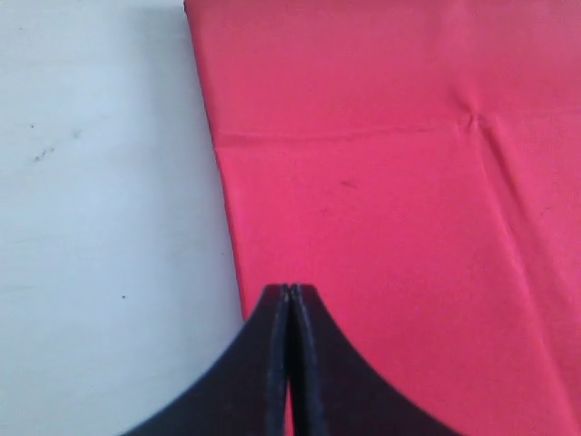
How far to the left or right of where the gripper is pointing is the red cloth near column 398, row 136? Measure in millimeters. It comes to 82 millimeters to the right.
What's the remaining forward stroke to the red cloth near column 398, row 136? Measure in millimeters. About 235 millimeters, forward only.
